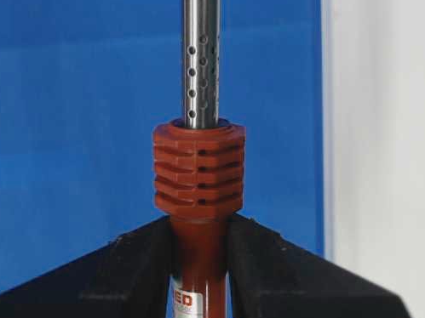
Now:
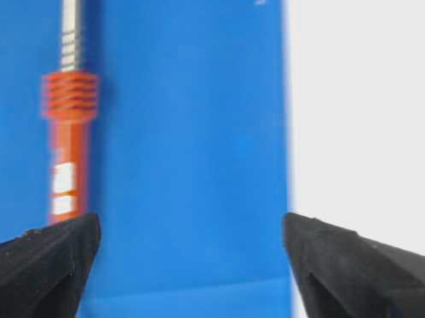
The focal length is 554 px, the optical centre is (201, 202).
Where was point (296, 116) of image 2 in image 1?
out of view
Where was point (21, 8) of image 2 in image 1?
out of view
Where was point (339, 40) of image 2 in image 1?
out of view
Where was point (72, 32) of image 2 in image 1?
out of view
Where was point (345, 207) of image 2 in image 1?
out of view
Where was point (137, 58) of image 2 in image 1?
out of view
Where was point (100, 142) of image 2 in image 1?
out of view
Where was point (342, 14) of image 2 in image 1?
out of view
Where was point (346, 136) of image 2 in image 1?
out of view
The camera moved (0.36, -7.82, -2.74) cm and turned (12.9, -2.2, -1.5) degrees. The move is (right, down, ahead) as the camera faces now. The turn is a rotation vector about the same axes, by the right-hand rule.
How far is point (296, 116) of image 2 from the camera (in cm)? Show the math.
Match in image 1: out of view, so can't triangulate
Depth by eye ≈ 31.4 cm
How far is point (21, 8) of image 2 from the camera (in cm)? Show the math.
Match in image 1: out of view, so can't triangulate
Depth by eye ≈ 28.8 cm
